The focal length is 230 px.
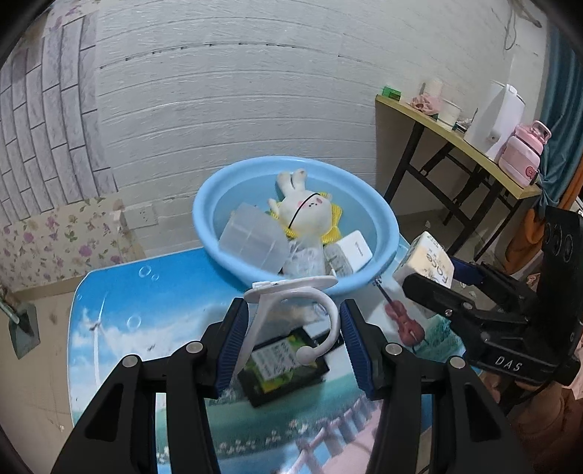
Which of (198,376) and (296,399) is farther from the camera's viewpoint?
(296,399)

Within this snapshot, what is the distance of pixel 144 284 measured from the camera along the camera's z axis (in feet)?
0.862

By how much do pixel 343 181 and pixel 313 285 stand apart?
0.880ft

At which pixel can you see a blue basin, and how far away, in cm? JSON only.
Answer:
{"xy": [380, 226], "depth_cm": 29.1}

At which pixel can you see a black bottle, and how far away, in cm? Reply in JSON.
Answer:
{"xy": [283, 367], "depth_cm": 19.7}

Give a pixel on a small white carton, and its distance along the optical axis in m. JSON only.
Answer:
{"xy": [356, 249], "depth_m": 0.240}

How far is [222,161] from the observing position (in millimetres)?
666

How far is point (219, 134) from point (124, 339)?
1.913 feet

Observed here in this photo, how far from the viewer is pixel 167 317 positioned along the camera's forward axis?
0.776 feet

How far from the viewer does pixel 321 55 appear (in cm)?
51.3

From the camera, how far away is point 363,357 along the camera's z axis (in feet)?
0.243

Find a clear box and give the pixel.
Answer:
(250, 241)

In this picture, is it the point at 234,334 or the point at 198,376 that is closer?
the point at 198,376

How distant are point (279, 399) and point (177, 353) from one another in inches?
6.88

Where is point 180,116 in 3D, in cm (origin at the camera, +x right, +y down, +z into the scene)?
(-30.6, -33.3, 51.2)

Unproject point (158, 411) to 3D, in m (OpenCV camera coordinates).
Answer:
(-0.140, 0.179, 0.154)

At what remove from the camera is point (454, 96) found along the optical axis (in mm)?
754

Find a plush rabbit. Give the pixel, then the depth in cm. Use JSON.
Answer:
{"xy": [305, 211], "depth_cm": 32.1}

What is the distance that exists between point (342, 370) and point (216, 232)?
8.57 inches

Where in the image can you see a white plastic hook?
[333, 319]

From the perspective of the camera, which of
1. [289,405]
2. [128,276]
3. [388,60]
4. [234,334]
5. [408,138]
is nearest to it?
[234,334]

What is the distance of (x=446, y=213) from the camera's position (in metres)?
1.487

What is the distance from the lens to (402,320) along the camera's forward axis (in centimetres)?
27.6
